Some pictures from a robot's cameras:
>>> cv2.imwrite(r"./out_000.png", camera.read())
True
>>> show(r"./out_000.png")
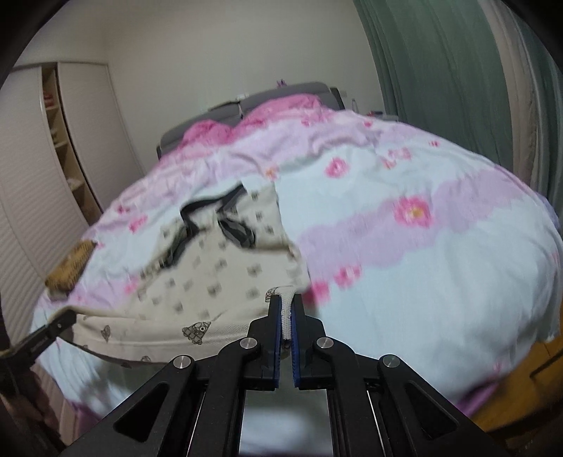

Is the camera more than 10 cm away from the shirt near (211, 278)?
yes
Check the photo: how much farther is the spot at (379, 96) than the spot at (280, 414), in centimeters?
172 cm
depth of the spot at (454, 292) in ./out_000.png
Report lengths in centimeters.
18 cm
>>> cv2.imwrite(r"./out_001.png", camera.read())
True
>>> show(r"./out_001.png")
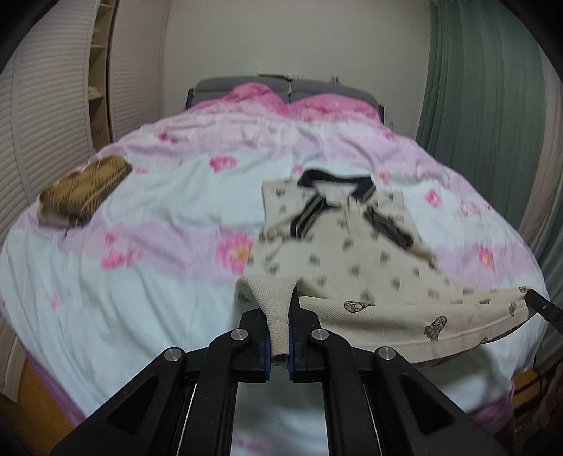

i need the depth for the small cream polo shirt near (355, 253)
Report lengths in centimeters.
33 cm
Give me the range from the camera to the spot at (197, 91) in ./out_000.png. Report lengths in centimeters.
175 cm
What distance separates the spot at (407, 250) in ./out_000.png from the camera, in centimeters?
27 cm
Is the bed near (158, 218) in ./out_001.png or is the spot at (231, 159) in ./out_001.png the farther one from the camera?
the spot at (231, 159) in ./out_001.png
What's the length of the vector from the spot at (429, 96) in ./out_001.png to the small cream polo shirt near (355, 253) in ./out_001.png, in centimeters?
252 cm
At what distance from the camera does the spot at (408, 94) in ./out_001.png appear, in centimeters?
170 cm
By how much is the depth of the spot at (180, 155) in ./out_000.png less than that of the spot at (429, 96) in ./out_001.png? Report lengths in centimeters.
44 cm
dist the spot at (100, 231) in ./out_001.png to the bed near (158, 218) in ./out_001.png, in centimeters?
12 cm
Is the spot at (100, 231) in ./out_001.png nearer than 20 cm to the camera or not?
no
